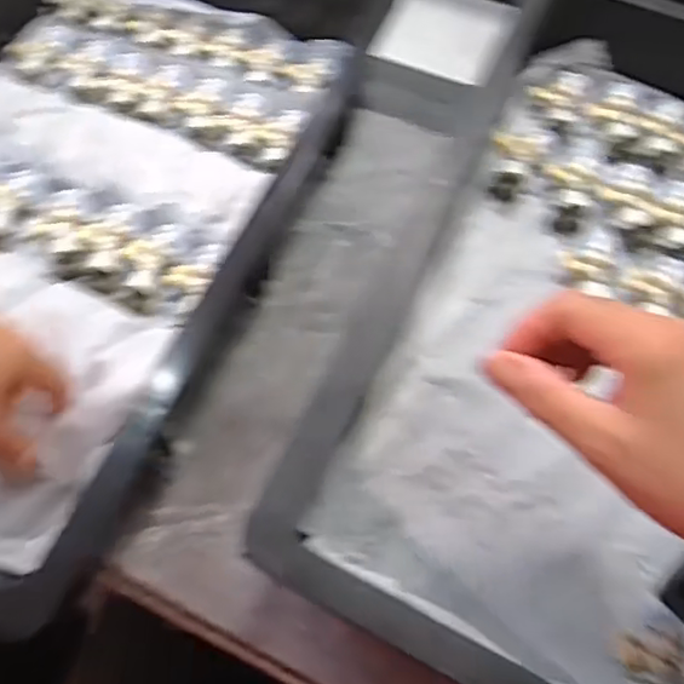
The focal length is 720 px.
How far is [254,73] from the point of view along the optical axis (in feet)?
1.69

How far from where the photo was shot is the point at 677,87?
0.52m

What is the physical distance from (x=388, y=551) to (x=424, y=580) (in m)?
0.02

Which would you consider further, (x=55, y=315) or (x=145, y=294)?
(x=145, y=294)

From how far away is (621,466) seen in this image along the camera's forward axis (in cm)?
29.3

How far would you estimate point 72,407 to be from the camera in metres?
0.38

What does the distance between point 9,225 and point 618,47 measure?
0.45 metres

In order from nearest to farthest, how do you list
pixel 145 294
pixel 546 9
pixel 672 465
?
pixel 672 465, pixel 145 294, pixel 546 9

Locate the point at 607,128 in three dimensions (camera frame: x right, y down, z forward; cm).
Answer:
(19.3, -16.2, 51.9)

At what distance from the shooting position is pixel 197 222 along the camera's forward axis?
45.4cm

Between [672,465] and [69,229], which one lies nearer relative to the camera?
[672,465]

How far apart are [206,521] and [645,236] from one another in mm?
338

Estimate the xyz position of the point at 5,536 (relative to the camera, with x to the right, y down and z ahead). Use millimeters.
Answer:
(-169, 91, 378)

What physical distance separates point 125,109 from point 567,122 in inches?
12.81

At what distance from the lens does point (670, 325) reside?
287mm

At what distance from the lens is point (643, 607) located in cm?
39.5

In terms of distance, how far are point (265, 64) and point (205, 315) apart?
0.25 metres

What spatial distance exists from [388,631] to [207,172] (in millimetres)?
297

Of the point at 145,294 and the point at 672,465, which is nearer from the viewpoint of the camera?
the point at 672,465

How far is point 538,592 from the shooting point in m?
0.40

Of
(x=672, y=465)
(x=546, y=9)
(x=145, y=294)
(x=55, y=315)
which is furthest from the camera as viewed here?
(x=546, y=9)

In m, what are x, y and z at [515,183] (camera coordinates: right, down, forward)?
(0.118, -0.115, 0.492)

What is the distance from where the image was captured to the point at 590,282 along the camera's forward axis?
46.4cm
